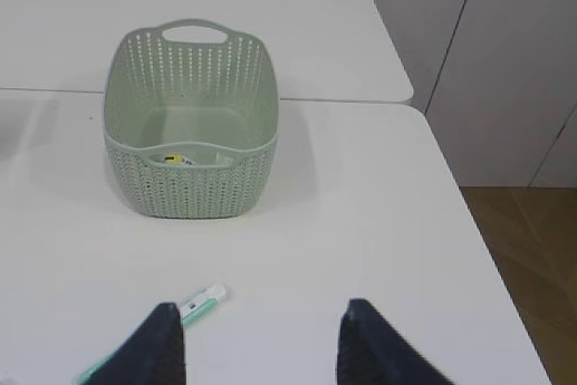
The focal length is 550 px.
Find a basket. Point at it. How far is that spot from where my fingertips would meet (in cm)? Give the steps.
Where the fingertips would meet: pixel (258, 317), depth ≈ 12.1 cm
Basket: pixel (190, 123), depth ≈ 61.4 cm
Forward = object depth - fingertip depth = 61.4 - 12.1 = 49.3 cm
Right of the fingertips ≈ -8.2 cm
Down from the fingertips ≈ -11.4 cm
Straight-line distance = √(forward² + right² + down²) = √(49.3² + (-8.2)² + (-11.4)²) = 51.3 cm
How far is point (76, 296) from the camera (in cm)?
43.7
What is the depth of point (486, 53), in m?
1.327
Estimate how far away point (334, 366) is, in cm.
41.0
